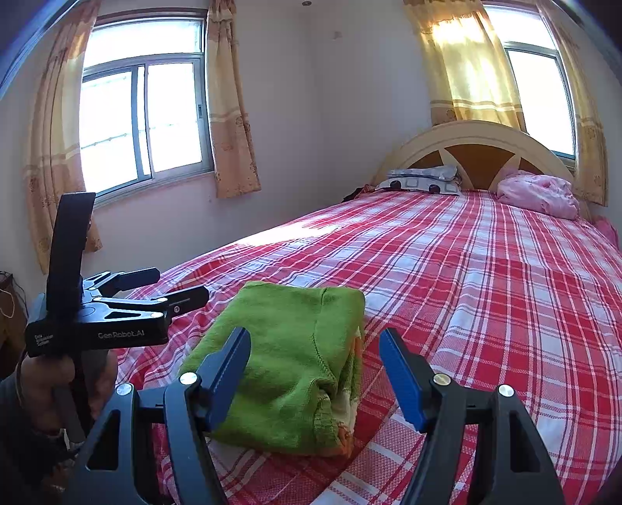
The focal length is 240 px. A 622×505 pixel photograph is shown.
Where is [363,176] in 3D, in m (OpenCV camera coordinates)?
(0.455, -0.834, 2.057)

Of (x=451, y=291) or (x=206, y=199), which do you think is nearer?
(x=451, y=291)

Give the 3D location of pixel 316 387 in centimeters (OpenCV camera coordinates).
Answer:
(0.2, 10.4, 19.1)

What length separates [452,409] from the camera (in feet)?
0.196

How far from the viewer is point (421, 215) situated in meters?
0.877

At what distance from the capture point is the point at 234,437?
0.535 ft

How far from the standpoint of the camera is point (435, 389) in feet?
0.233

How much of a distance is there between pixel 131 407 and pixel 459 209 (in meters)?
1.168

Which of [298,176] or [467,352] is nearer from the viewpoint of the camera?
[467,352]

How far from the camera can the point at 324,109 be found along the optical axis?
2.020 metres

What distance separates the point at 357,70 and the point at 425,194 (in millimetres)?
1451

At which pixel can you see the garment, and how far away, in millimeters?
(287,349), 247 millimeters

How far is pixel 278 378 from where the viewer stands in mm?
208

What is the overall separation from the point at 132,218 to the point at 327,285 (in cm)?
133.6

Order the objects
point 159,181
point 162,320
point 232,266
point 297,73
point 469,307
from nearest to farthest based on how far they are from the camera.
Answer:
point 162,320 → point 469,307 → point 232,266 → point 159,181 → point 297,73

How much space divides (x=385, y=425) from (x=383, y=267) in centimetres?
36.4

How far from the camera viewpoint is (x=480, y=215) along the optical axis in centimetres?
81.1

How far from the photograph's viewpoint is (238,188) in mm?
1509
